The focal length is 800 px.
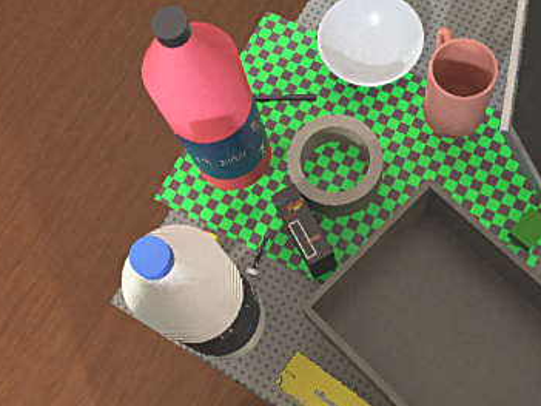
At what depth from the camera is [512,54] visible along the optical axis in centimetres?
69.6

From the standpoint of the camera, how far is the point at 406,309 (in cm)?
85.5

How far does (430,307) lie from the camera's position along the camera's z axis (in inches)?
33.54

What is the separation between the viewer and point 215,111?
2.334 ft

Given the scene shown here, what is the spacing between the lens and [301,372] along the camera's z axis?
821 mm

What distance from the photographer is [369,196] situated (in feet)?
2.852

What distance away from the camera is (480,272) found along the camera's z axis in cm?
85.6

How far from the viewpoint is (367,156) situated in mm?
896

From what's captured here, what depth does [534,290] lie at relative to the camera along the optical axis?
0.799 metres
